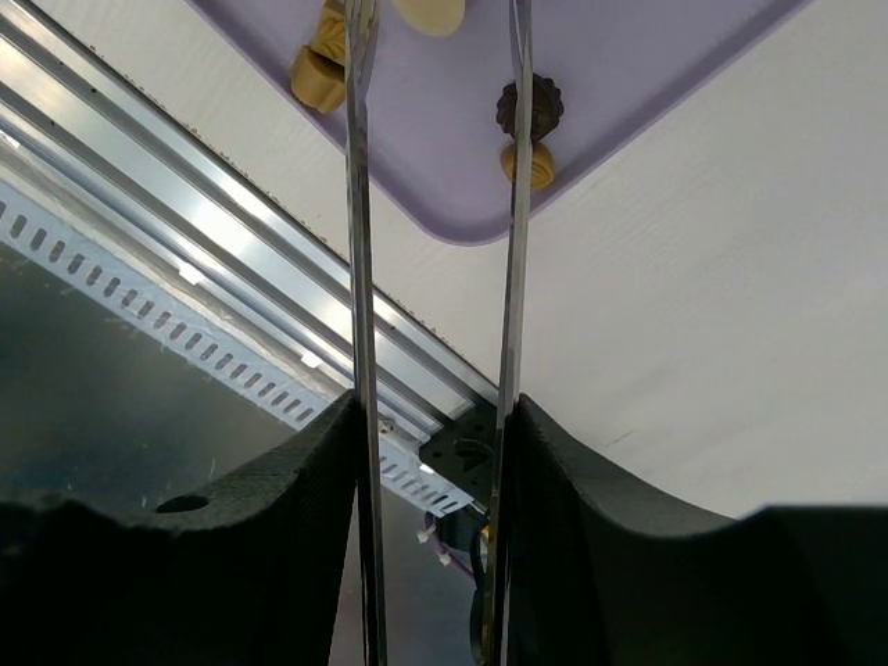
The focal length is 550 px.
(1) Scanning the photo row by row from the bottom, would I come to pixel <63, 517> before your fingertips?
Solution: Yes.
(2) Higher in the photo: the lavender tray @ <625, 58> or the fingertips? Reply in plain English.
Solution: The lavender tray @ <625, 58> is higher in the photo.
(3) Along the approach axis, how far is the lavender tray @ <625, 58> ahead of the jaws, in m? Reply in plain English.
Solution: The lavender tray @ <625, 58> lies ahead of the gripper tips, along the gripper axis, by 0.160 m.
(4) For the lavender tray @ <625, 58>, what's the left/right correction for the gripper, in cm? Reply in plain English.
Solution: Seen from the wrist camera, the lavender tray @ <625, 58> is offset from the fingertips by 8.0 cm to the right.
